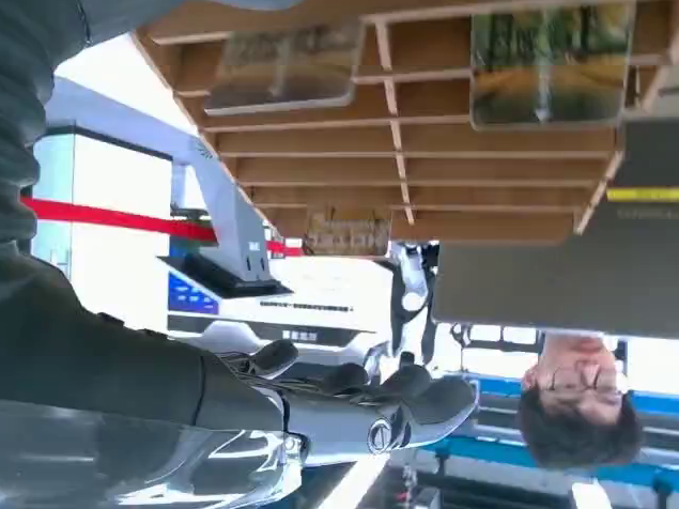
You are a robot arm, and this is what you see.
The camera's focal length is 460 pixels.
(1) Next: the rack at x=411, y=158 or pixel x=569, y=42, which is closer to the camera?
Solution: Pixel x=569, y=42
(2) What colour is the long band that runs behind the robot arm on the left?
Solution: The band is red.
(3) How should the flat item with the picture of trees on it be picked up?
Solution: Gently, by its edges
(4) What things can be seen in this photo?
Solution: There is a robot hand and arm, a brown grid-like frame with flat picture-covered items, a red band, a large grey panel and a person wearing glasses.
